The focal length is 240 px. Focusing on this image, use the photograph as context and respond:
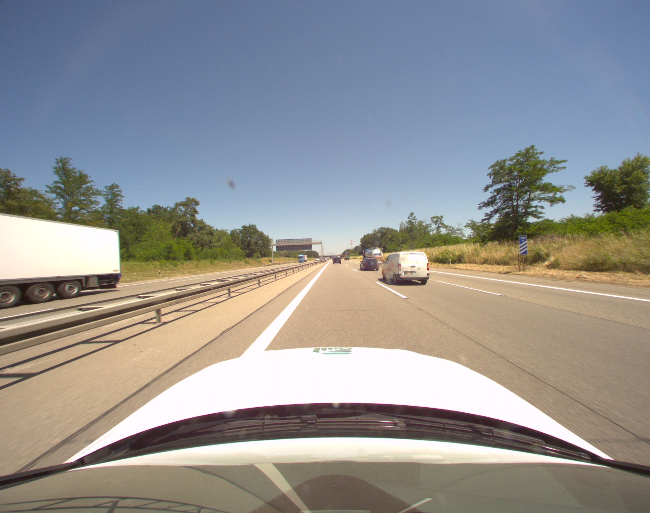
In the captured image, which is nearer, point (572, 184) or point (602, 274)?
point (602, 274)

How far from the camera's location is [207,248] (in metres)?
69.5

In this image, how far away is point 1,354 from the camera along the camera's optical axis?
2848 mm

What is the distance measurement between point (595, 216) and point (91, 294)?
187ft

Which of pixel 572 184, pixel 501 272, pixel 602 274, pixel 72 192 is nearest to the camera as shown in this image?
pixel 602 274

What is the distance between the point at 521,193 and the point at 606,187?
35206mm

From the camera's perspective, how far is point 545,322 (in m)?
5.47

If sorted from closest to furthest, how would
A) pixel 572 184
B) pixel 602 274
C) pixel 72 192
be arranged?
pixel 602 274 < pixel 572 184 < pixel 72 192

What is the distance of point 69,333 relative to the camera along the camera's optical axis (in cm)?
356

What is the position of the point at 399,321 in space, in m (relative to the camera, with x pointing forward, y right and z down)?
(5.76, 1.67, 1.54)

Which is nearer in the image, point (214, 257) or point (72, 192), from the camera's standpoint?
point (72, 192)

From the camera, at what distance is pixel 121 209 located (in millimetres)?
42721

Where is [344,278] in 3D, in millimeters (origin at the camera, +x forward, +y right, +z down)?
(18082, 1106, 1707)

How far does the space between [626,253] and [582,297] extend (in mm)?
9297

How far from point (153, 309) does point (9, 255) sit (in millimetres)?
11595

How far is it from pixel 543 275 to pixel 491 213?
25.9m

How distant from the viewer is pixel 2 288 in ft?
34.1

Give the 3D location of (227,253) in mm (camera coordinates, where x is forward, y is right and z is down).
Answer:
(63013, -26572, -320)

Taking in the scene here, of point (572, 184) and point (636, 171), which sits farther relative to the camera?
point (636, 171)

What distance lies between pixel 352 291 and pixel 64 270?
15.1m

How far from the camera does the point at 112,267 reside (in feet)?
51.4

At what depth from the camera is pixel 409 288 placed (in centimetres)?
1177

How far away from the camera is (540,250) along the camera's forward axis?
63.9 feet
